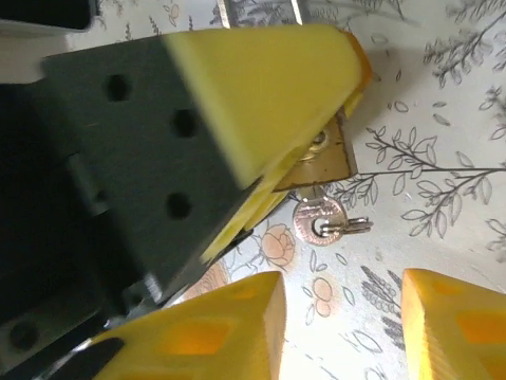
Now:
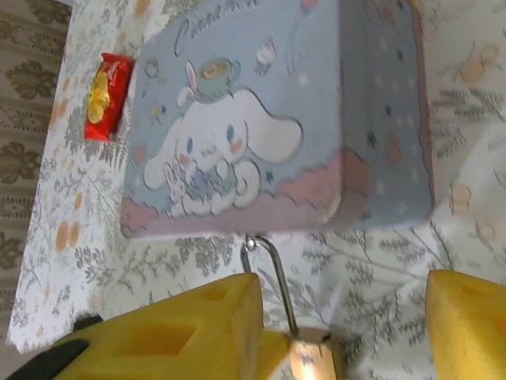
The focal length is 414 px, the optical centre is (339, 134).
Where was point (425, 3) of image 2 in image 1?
out of view
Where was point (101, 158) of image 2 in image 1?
out of view
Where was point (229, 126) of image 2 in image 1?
out of view
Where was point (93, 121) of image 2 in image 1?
out of view
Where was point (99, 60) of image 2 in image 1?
out of view
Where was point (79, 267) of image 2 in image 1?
hidden
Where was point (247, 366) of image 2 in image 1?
on the gripper
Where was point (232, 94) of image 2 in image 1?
out of view
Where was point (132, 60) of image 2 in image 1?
out of view
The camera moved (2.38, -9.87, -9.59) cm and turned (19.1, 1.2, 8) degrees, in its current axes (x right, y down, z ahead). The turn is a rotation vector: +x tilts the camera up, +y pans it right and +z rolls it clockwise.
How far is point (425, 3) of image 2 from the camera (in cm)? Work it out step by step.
Same point in image 1: out of view, so can't triangulate
Estimated depth ≈ 22.7 cm
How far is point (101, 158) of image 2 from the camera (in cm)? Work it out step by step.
Same point in image 1: out of view, so can't triangulate
Estimated depth ≈ 47.5 cm
